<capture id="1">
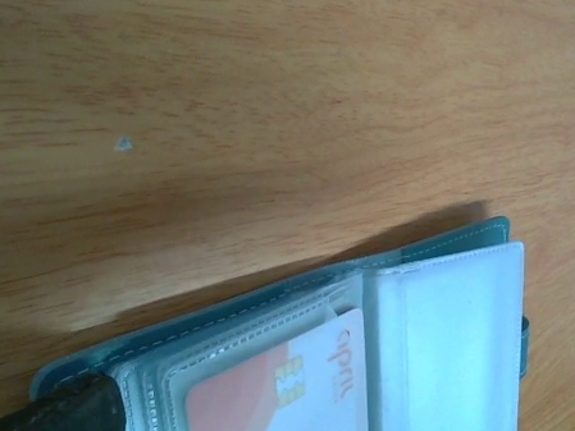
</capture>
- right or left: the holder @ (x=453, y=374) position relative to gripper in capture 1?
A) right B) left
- A) right
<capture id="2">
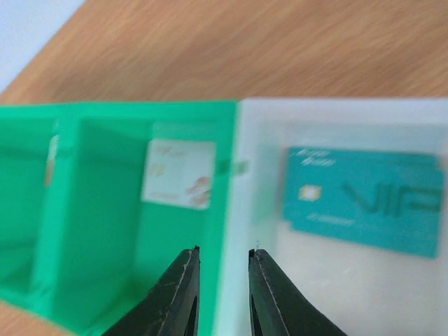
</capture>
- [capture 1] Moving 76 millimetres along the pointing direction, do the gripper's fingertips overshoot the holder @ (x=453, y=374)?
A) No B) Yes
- B) Yes
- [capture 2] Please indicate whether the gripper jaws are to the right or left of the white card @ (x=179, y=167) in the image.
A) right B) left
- A) right
